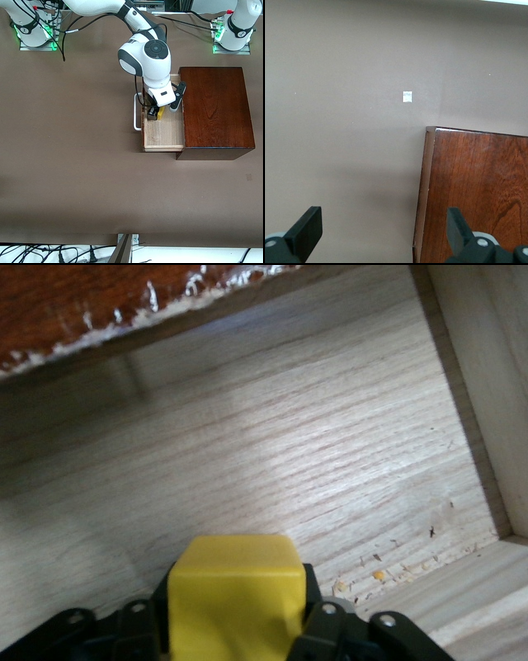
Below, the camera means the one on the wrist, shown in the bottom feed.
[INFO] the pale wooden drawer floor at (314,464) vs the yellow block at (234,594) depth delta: 5 centimetres
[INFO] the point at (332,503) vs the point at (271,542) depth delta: 2 centimetres
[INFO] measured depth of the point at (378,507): 17 centimetres
